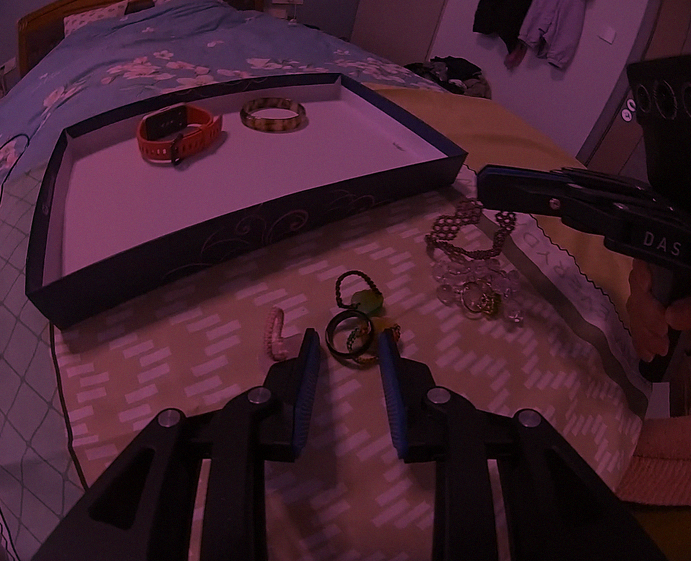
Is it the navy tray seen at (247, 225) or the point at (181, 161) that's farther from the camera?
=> point at (181, 161)
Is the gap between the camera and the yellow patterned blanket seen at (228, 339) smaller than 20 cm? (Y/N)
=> Y
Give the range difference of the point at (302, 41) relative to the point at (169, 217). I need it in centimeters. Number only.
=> 70.2
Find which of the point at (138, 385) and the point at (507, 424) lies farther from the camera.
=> point at (138, 385)
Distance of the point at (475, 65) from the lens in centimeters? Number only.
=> 130.9
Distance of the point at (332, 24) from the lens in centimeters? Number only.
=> 185.9
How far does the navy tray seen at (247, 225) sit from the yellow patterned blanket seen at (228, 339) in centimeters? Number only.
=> 5.4
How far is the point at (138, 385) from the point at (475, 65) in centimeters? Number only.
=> 195.7
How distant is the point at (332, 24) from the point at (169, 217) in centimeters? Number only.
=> 270.2
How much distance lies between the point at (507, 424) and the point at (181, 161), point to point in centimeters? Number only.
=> 24.1
